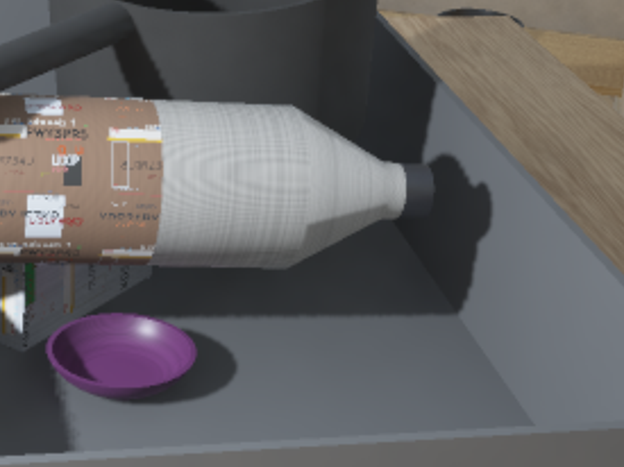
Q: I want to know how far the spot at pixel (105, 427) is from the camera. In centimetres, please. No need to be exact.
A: ~82 cm
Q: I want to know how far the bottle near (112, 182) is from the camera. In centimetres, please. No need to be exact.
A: ~79 cm
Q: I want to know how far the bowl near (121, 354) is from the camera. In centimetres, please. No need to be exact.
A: ~89 cm
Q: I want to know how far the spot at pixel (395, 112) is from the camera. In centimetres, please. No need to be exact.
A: ~108 cm
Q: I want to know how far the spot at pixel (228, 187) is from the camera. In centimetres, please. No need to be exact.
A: ~81 cm
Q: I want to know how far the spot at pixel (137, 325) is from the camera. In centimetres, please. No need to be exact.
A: ~89 cm
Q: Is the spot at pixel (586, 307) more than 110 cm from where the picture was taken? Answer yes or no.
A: no
